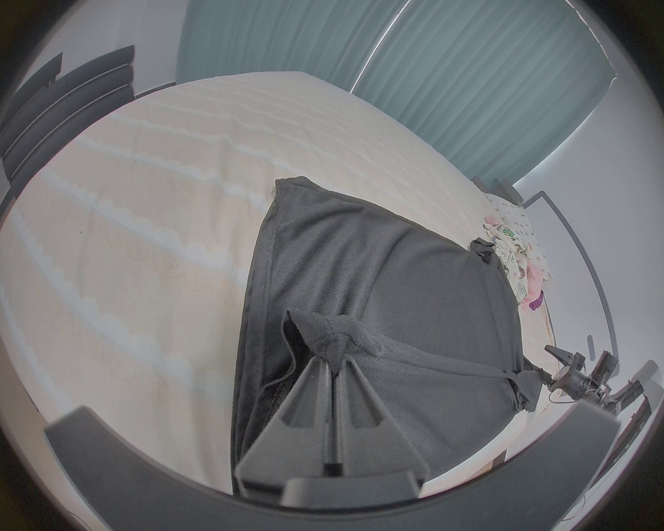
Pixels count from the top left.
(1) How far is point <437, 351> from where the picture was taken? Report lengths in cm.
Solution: 16.4cm
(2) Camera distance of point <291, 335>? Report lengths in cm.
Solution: 11.4cm
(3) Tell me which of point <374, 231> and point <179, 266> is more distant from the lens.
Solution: point <374, 231>
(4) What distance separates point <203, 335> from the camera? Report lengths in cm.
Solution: 9.7cm
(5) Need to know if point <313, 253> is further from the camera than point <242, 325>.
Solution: yes
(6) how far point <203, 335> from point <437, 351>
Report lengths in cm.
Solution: 21.3cm
